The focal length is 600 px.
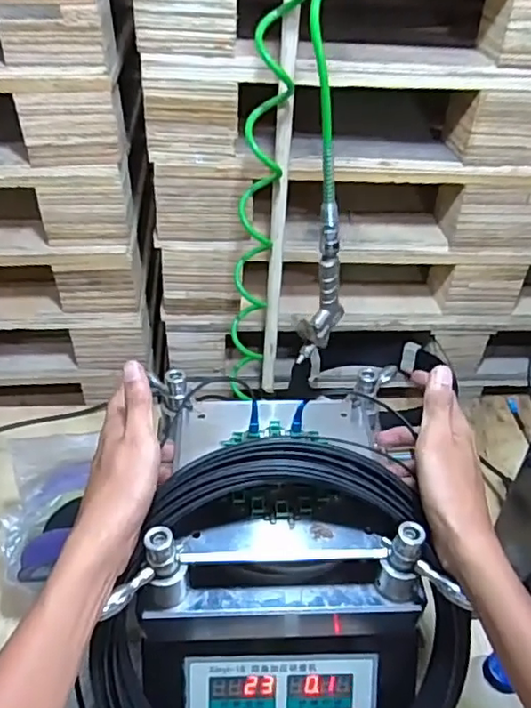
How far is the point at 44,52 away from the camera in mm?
762

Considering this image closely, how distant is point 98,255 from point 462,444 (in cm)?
67.7

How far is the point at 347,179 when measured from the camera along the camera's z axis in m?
0.861

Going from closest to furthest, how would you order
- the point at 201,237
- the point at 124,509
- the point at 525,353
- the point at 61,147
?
the point at 124,509 < the point at 61,147 < the point at 201,237 < the point at 525,353

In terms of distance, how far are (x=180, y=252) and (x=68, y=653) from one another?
66.3cm

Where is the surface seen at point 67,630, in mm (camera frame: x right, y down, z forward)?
(-119, 165, 345)

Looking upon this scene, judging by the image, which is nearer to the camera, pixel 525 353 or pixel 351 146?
pixel 351 146

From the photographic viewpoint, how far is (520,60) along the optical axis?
2.591 feet

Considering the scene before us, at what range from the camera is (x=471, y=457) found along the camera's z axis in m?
0.433

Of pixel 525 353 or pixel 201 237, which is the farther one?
pixel 525 353

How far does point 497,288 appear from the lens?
998 mm

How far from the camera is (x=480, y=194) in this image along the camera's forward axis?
2.912 ft

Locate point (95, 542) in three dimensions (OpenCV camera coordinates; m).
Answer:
(-0.109, 0.120, 0.374)

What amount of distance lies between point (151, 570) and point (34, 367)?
76.7 centimetres

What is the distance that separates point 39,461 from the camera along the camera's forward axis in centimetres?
69.4

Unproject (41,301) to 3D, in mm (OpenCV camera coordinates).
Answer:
(-381, -86, 1034)

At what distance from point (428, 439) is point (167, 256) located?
1.939ft

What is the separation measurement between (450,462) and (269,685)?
8.99 inches

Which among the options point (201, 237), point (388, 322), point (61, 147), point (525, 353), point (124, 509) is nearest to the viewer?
point (124, 509)

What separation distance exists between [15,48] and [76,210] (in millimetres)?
206

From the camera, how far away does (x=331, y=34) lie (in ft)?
3.636

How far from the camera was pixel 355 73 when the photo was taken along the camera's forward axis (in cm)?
80.8
